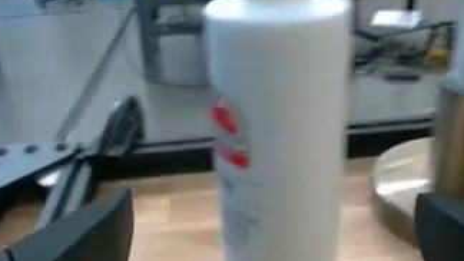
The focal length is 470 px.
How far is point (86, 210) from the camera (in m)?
0.093
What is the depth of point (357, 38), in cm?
322.3
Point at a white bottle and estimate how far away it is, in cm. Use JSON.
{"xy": [278, 25], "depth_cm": 13.8}
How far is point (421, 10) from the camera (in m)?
3.525
